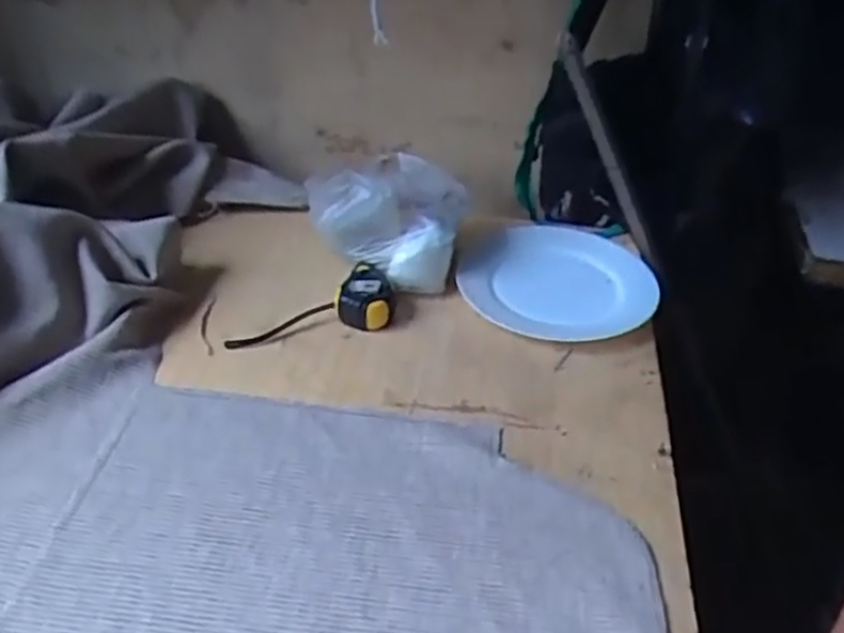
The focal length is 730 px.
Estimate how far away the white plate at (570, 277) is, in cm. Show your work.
Edges: (455, 270), (660, 296)
True span: about 25.9 cm
Span in pixels = sqrt((660 - 455)^2 + (296 - 270)^2) = 207 px
Distance from the camera = focal length * true span / span in pixels = 730 * 25.9 / 207 = 91.3 cm
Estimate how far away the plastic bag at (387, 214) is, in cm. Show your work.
Edges: (308, 204), (468, 204)
True span: about 20.5 cm
Span in pixels = 468 - 308 = 160 px
Distance from the camera = focal length * true span / span in pixels = 730 * 20.5 / 160 = 93.5 cm
